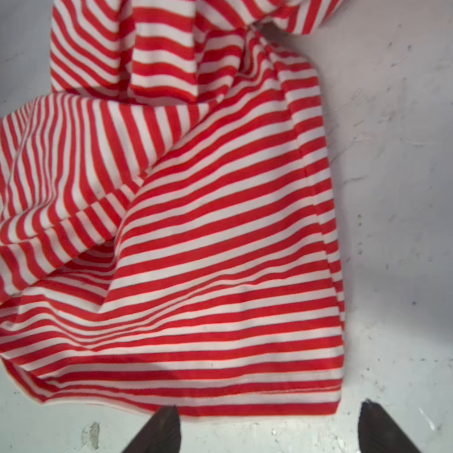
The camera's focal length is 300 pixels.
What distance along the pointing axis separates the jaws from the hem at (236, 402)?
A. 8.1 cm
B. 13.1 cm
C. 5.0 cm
C
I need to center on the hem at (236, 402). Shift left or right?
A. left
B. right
A
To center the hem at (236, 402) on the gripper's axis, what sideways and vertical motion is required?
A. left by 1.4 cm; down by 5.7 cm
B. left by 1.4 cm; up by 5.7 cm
A
